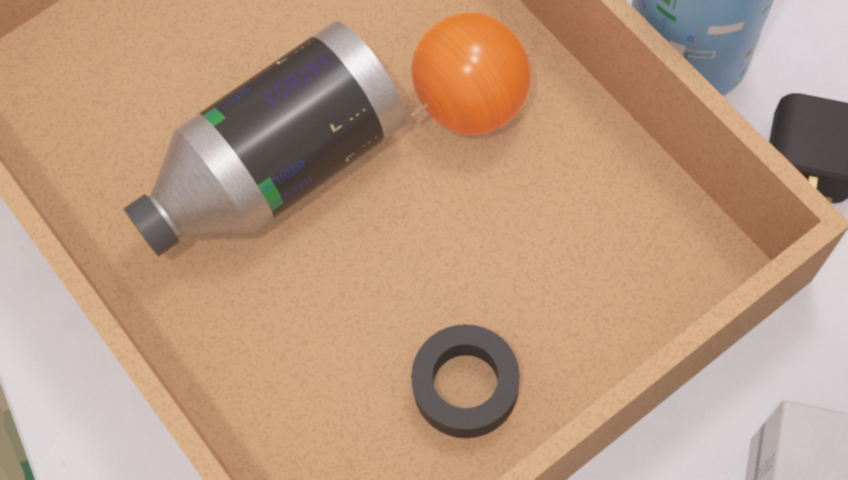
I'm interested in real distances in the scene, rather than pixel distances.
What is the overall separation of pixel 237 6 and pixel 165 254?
0.154 m

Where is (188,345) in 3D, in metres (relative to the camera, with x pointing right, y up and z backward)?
(-0.120, -0.054, -0.647)

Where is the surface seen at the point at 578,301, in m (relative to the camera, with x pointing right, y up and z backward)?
(0.079, -0.031, -0.647)

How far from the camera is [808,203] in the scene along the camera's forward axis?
0.584 m

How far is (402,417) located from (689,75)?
0.218 m

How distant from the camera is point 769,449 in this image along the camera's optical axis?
22.10 inches

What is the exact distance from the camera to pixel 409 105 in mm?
694

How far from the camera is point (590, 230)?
0.661m

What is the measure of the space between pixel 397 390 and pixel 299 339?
57 mm

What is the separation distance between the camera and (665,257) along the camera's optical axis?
65.4cm

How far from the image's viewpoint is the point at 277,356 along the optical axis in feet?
2.109

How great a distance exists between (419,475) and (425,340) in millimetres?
69

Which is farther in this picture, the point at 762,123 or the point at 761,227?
the point at 762,123

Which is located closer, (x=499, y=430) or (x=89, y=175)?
(x=499, y=430)

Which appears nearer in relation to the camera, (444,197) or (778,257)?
(778,257)

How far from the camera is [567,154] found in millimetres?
679

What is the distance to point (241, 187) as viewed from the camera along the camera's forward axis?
617 mm

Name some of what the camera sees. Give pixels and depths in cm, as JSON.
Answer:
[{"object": "plug", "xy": [814, 141], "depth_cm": 64.2}]
